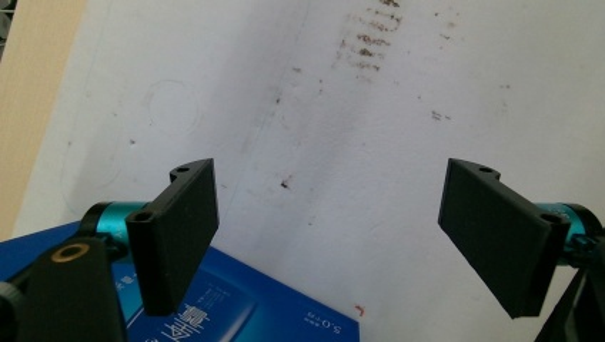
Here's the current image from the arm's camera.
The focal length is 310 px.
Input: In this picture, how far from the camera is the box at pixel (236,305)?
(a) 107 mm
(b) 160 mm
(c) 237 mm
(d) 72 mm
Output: (c)
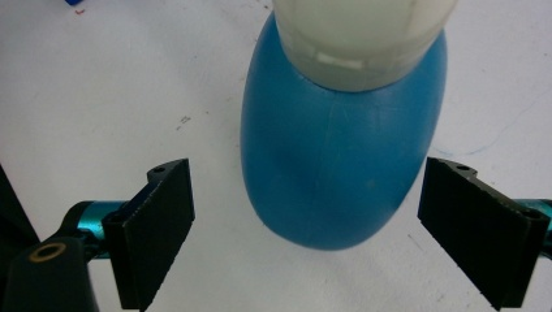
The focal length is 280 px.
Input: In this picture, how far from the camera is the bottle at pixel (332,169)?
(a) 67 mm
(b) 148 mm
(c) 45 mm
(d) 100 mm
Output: (d)
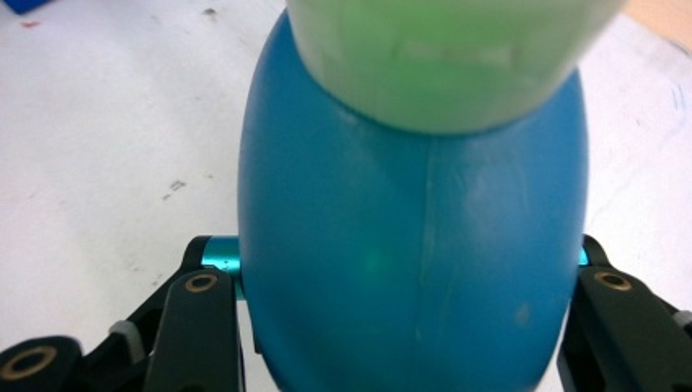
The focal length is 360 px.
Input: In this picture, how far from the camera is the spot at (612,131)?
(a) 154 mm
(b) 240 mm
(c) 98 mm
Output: (b)
